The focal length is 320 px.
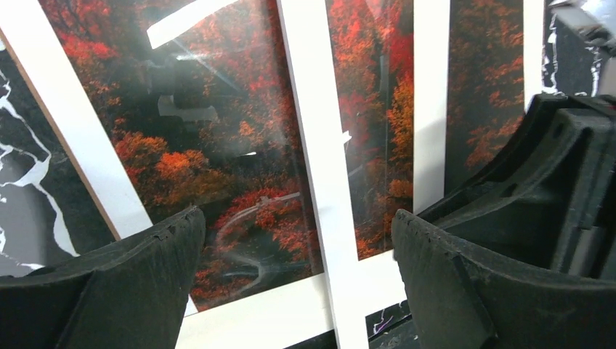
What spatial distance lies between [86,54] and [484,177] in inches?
8.49

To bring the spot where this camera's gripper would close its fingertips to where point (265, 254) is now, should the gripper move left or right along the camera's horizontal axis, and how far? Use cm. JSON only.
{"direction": "left", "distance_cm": 2.0}

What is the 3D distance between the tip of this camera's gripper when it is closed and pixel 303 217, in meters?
0.046

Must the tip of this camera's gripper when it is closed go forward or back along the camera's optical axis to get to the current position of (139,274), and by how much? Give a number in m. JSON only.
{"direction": "back", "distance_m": 0.059}

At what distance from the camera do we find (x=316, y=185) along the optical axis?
0.623 feet

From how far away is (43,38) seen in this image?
0.427ft

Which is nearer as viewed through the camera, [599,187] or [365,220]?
[599,187]

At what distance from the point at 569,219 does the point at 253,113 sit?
15.5 centimetres

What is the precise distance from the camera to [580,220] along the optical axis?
0.133 meters

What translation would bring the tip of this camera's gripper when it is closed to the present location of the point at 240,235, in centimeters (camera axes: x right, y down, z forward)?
(-3.4, 1.6, 3.5)

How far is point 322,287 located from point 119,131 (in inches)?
6.11

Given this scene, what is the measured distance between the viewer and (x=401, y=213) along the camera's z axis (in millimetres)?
140

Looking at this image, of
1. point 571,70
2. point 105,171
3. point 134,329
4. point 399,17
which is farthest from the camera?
point 571,70

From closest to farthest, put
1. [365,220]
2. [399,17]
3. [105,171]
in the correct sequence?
[105,171], [399,17], [365,220]

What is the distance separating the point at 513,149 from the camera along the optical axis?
0.573 ft

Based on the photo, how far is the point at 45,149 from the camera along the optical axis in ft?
0.465

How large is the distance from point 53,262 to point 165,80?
0.107m

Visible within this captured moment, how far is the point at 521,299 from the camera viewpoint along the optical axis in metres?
0.062

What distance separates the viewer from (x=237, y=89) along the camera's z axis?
0.161 meters

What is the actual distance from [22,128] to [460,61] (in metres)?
0.242

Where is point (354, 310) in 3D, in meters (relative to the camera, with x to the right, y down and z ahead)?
(0.039, 0.098, 0.229)

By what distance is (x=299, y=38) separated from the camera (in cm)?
16.3

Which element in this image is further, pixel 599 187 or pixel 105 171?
pixel 105 171

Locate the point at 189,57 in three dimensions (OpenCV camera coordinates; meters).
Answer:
(-0.054, -0.058, 0.150)

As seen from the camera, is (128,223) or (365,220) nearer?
(128,223)

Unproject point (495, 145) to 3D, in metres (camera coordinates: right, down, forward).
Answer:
(0.145, -0.024, 0.233)

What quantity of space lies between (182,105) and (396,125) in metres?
0.127
